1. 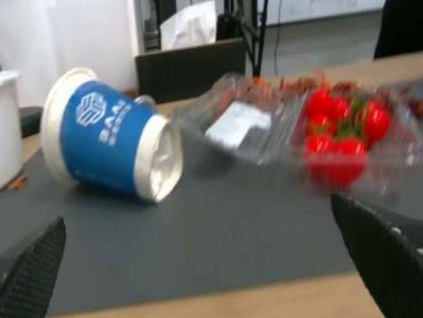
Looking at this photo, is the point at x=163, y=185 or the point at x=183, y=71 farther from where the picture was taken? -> The point at x=183, y=71 lies farther out.
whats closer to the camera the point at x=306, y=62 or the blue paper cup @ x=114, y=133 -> Pretty sure it's the blue paper cup @ x=114, y=133.
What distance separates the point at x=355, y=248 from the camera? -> 4.4 in or so.
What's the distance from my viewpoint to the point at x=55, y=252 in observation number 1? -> Its depth is about 4.1 in.
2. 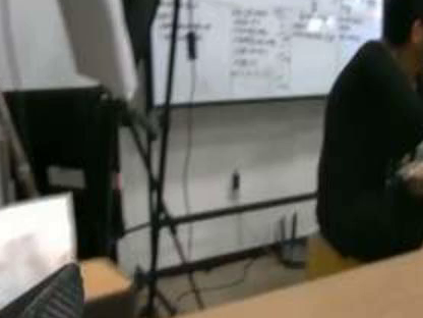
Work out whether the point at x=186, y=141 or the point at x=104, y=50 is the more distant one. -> The point at x=186, y=141 is more distant.
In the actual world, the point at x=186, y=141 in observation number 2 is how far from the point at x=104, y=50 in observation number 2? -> Around 65.2 in, point to point.
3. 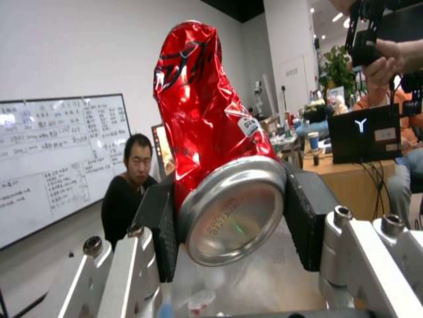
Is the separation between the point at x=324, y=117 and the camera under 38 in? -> no
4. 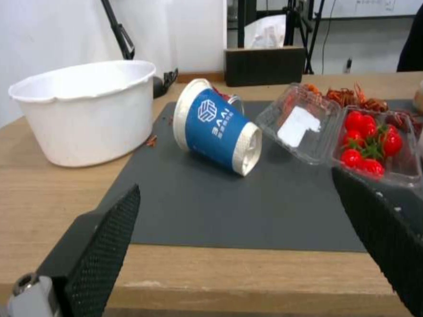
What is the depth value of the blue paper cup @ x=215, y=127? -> It's 12.6 in away.
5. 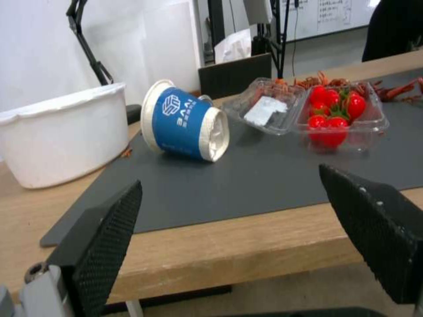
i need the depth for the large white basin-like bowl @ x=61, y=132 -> Approximately 12.3 in.
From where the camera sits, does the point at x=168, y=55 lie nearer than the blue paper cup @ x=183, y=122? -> no
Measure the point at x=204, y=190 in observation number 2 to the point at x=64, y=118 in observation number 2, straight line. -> 32.3 in or so.
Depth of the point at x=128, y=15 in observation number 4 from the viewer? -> The camera is 29.5 in from the point at x=128, y=15 in observation number 4.
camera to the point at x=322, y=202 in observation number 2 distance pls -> Somewhere near 79.1 in.
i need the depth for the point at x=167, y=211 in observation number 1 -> Maybe 10.6 in.
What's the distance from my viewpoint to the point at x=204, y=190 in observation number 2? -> Its depth is about 113.5 in.
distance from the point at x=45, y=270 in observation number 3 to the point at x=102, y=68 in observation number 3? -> ~72.2 in
